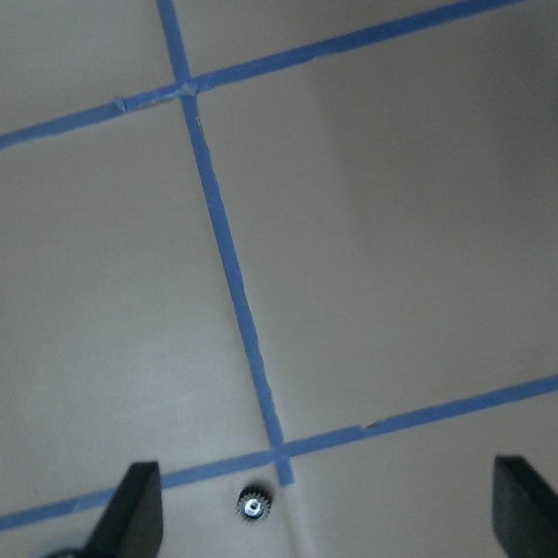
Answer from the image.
Ignore everything else; how wide is the small black gear at (254, 499)? -> 2.2 centimeters
